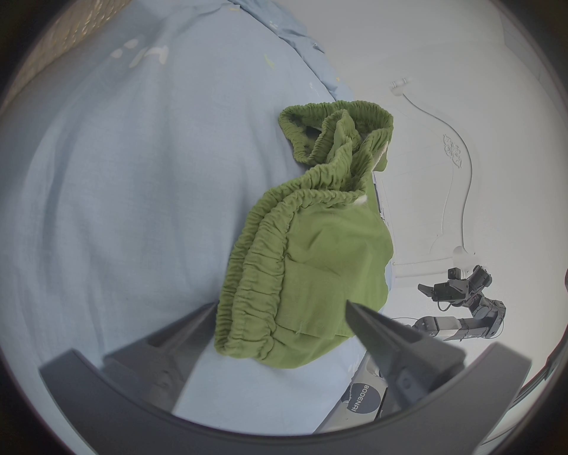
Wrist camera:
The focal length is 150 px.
Prompt: Given point column 364, row 96 and point column 223, row 218, return the one farther from the camera.
Response: point column 364, row 96

Prompt: Find the depth of point column 198, row 174. (Unit: metres)
Response: 0.080

Prompt: please estimate depth for point column 224, row 236
(Unit: metres)
Response: 0.088

Prompt: What's the depth of point column 390, row 205 in this frame, in metres?
Response: 0.825

